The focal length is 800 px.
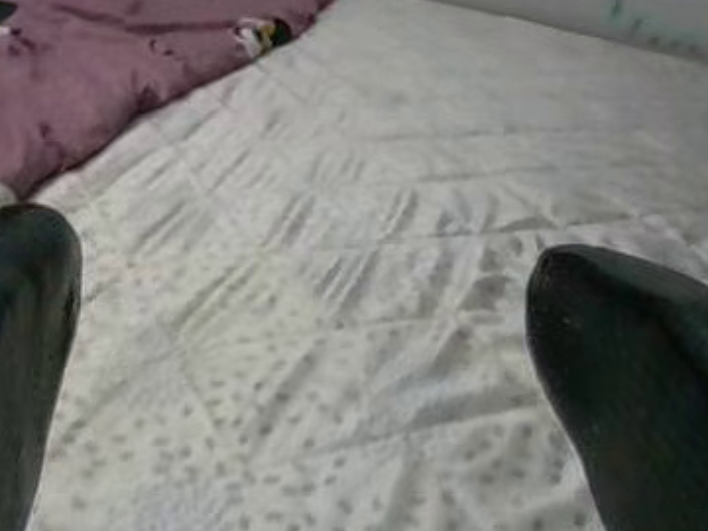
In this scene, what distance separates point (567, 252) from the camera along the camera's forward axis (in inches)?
3.99

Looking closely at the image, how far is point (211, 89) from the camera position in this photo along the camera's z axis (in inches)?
33.80

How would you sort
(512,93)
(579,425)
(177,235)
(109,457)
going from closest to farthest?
(579,425), (109,457), (177,235), (512,93)

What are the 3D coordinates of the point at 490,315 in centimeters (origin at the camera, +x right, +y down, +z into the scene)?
(9.3, 3.5, 58.0)

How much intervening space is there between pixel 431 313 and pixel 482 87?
0.541 m

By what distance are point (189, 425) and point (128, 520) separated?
0.069 m

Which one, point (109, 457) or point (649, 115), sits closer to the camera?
point (109, 457)

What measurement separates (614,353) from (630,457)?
10mm

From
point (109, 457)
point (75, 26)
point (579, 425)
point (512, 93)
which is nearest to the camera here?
point (579, 425)

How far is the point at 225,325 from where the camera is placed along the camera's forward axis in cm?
50.8

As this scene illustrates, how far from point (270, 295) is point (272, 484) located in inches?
6.49

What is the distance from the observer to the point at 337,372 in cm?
49.2

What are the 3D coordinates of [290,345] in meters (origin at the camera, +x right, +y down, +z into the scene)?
(-0.041, 0.050, 0.505)

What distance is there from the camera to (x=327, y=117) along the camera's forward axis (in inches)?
33.41

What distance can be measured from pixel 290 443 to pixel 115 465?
0.305ft

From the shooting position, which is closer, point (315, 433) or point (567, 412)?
point (567, 412)

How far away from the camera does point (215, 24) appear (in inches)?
37.91

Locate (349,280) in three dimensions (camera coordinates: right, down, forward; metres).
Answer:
(-0.005, 0.010, 0.581)

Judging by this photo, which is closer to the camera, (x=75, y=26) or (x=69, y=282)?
(x=69, y=282)

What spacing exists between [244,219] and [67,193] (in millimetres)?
143

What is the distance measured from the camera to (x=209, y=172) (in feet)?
2.268

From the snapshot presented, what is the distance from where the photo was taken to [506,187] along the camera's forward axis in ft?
2.541

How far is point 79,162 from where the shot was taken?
0.659m
